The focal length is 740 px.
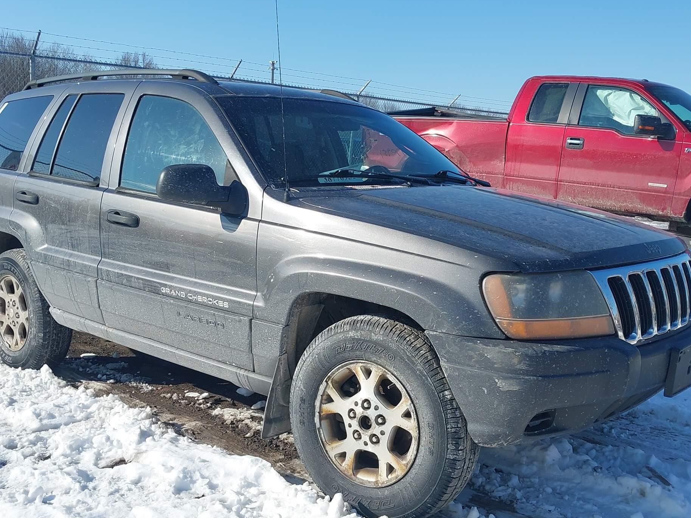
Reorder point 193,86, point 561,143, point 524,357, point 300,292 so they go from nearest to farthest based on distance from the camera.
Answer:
point 524,357 < point 300,292 < point 193,86 < point 561,143

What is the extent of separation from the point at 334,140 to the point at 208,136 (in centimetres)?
69

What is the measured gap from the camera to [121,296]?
3.98 metres

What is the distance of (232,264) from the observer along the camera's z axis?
3411 mm

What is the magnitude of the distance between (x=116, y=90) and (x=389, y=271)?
2.30 meters

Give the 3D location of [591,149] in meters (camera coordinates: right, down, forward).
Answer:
(2.69, -1.19, 8.00)

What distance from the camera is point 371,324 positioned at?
9.71 ft

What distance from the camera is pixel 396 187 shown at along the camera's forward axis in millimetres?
3687

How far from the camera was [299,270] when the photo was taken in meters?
3.14

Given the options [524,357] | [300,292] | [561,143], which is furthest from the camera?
[561,143]

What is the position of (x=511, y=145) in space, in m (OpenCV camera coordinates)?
(1.92, -1.32, 8.51)

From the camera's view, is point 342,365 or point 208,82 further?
point 208,82

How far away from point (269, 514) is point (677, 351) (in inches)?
70.6

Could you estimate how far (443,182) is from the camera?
4023 millimetres

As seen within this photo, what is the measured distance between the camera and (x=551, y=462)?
11.8ft

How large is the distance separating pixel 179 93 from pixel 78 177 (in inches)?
35.1

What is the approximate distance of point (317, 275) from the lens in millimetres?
3087

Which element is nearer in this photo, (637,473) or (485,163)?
(637,473)

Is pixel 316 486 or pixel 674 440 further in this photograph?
pixel 674 440

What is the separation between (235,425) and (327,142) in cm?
162

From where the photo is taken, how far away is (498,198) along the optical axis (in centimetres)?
369

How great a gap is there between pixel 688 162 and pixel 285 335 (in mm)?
5821

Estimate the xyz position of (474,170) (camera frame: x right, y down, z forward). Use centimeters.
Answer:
(154, -106, 874)
